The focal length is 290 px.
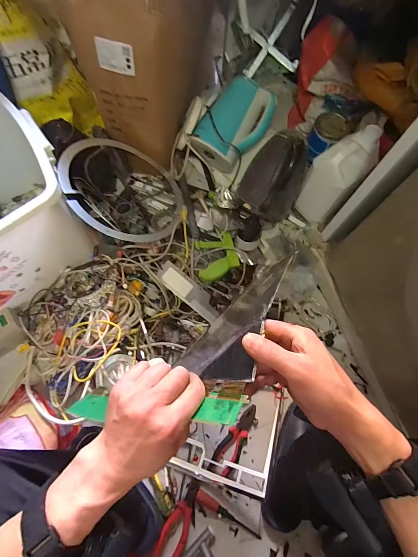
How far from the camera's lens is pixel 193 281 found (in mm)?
777

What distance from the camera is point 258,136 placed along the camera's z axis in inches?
32.98

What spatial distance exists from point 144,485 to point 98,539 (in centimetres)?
45.8

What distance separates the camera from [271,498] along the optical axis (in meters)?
0.644

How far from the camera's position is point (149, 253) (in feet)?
2.604

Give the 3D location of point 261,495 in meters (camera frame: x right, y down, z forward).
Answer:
(0.111, 0.460, 0.617)

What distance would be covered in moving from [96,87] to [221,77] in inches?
24.63

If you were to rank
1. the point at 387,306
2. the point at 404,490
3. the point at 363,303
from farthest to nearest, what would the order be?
the point at 363,303 → the point at 387,306 → the point at 404,490

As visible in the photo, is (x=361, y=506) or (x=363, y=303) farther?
(x=363, y=303)

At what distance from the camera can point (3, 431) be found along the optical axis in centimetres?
59.3

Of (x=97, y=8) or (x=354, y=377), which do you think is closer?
(x=97, y=8)

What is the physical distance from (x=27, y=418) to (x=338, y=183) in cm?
87.2

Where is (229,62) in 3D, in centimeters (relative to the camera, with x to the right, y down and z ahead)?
(7.3, -78.2, 105.2)

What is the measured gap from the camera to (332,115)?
32.27 inches

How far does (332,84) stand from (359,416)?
883 millimetres

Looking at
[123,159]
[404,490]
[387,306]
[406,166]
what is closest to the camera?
[404,490]

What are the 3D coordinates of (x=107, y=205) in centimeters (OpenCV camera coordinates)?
(-30.3, -22.0, 87.2)

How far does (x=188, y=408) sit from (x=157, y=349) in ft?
1.703

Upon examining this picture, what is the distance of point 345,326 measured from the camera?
2.682 feet

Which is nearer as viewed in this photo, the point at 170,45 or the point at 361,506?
the point at 361,506

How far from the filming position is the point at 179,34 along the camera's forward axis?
26.79 inches

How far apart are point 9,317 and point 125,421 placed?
0.616 metres

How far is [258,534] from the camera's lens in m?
0.656
